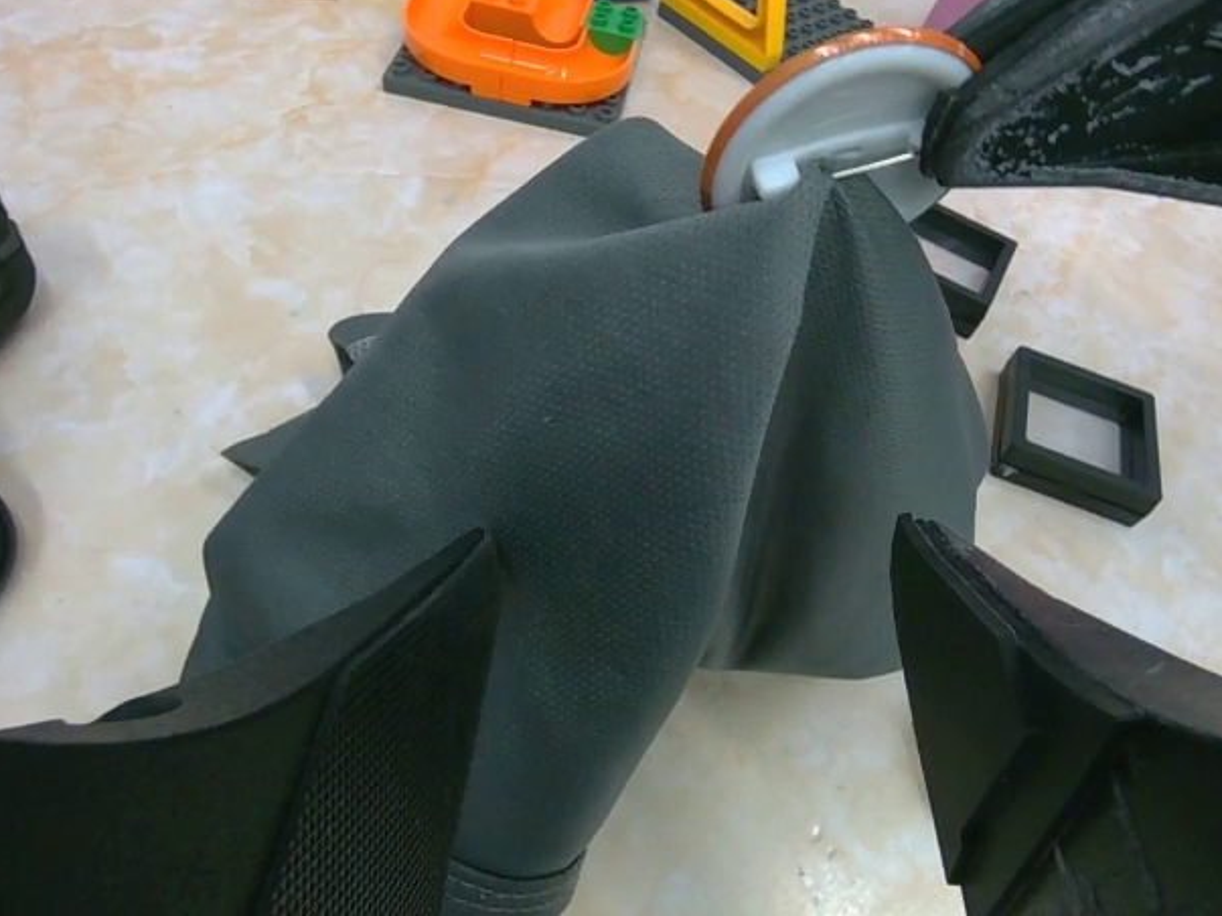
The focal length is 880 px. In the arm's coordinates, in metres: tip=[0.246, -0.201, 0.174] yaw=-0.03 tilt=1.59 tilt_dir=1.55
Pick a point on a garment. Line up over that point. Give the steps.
Garment: at (657, 388)
Where the gripper would land: (705, 543)
Error right in the picture ~ -0.014 m
Error up in the picture ~ 0.000 m
Picture right, in the arm's axes = (cos(yaw), sin(yaw)) = (cos(-0.03), sin(-0.03)) = (1.000, -0.030)
Picture up, in the arm's axes = (-sin(yaw), cos(yaw)) = (0.030, 1.000)
Move = error right * picture right + error up * picture up = -0.014 * (1.000, -0.030) + 0.000 * (0.030, 1.000) = (-0.014, 0.000) m
Target = tip + move = (0.246, -0.201) + (-0.014, 0.000) = (0.232, -0.201) m
Length of the move = sqrt((-0.014)**2 + 0.000**2) = 0.014 m
Lined up before moving (within 0.02 m)? 0.014 < 0.02, so yes
